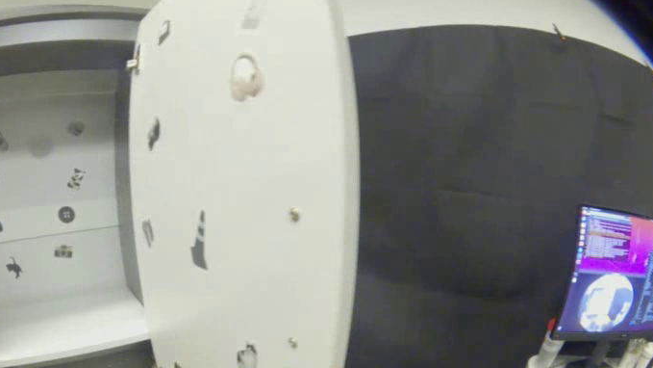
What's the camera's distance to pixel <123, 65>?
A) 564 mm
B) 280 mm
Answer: A
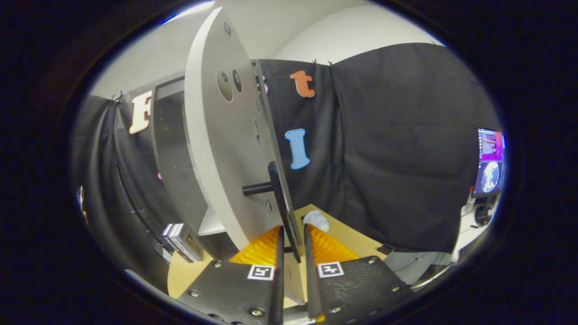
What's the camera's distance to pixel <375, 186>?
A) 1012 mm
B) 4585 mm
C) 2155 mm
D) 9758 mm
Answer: A
